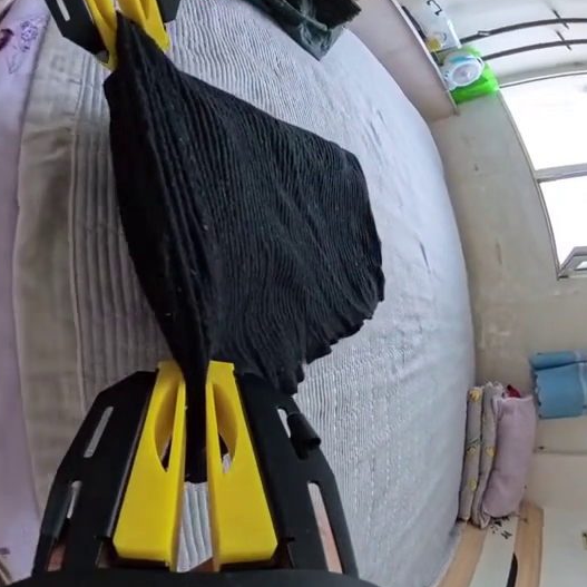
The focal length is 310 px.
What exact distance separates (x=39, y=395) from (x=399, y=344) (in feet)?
1.762

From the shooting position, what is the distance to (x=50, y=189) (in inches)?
5.77

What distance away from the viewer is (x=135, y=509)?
50mm

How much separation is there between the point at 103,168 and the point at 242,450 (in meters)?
0.196

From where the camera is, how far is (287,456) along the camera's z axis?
7.4 centimetres

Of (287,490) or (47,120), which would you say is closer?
(287,490)

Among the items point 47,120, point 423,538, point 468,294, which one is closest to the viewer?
point 47,120

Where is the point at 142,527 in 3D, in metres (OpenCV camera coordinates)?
(-0.029, 0.048, 0.047)

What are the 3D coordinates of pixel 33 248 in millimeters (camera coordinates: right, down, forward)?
(-140, -33, 134)

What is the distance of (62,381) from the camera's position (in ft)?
0.435

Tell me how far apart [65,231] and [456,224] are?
5.456 ft

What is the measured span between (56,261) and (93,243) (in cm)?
2.5

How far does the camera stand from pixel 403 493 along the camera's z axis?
0.532 metres

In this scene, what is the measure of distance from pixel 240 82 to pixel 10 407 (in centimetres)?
37.2

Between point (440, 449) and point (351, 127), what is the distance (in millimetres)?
808

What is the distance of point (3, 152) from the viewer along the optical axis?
128mm

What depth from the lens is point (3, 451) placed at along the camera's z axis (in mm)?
99

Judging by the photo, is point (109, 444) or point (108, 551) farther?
point (109, 444)

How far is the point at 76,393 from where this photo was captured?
13.7 centimetres

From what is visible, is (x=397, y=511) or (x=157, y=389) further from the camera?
(x=397, y=511)

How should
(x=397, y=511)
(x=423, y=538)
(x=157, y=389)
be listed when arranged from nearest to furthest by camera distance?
(x=157, y=389), (x=397, y=511), (x=423, y=538)

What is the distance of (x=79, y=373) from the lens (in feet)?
0.461

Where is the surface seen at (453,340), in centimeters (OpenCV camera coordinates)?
(54.0, 12.9, 100.1)
